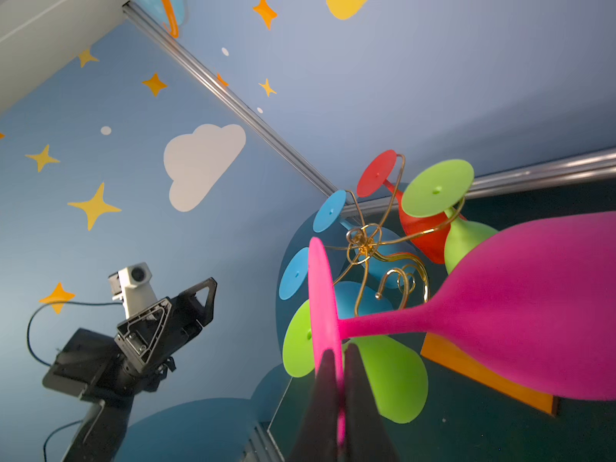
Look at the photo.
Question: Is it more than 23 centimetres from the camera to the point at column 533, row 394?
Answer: Yes.

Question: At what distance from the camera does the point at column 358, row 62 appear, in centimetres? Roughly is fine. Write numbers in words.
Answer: Fifty-two centimetres.

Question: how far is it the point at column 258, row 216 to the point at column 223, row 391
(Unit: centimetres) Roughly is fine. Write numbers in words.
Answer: Fifty-one centimetres.

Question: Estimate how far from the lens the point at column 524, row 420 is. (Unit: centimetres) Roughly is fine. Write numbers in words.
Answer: Thirty-five centimetres.

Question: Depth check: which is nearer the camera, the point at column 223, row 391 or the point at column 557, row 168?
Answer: The point at column 557, row 168.

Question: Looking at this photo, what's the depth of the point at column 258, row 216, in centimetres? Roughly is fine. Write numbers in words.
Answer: Ninety-one centimetres.

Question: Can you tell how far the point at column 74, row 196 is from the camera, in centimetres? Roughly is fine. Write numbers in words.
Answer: Seventy-one centimetres.

